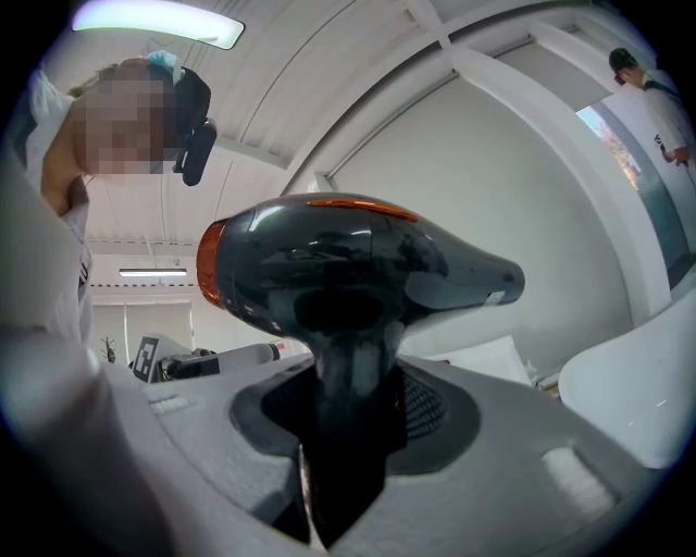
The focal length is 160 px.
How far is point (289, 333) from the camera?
7.6 centimetres

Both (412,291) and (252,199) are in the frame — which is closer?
(412,291)

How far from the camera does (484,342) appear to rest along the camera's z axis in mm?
715

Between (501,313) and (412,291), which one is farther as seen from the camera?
(501,313)

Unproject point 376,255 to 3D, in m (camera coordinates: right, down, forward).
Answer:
(0.010, -0.008, 0.066)

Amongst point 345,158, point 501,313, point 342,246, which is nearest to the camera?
point 342,246

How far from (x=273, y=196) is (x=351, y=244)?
216.4 cm

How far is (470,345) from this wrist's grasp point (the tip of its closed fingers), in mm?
1001

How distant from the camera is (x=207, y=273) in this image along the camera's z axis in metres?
0.079

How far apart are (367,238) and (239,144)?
6.457 ft

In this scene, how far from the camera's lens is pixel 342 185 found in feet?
4.837

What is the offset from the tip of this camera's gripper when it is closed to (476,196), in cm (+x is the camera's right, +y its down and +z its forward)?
(72.5, -50.8, 65.2)

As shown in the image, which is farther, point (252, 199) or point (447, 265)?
point (252, 199)

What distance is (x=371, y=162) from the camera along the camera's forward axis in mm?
1247

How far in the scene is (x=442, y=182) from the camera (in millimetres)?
887

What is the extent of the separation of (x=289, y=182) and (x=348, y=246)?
206.3cm

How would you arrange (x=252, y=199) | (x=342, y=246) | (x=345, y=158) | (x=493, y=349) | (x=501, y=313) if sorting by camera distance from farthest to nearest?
(x=252, y=199)
(x=345, y=158)
(x=501, y=313)
(x=493, y=349)
(x=342, y=246)

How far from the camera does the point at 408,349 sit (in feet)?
3.325

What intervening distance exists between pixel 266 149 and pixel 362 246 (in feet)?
6.588

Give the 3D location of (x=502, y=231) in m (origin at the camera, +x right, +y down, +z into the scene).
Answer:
(0.803, -0.236, 0.678)

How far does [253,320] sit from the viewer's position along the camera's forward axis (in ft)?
0.248

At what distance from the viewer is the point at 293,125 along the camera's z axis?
1.195 metres

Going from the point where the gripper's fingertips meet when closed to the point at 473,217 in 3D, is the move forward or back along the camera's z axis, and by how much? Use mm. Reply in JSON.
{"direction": "forward", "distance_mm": 672}

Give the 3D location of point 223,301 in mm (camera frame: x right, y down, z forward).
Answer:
(-70, 14, 77)

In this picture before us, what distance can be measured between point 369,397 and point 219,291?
98 millimetres

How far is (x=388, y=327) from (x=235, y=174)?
221.2 cm

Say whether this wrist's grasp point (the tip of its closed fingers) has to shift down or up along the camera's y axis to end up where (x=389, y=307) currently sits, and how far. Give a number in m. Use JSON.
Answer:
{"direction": "up", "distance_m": 0.039}
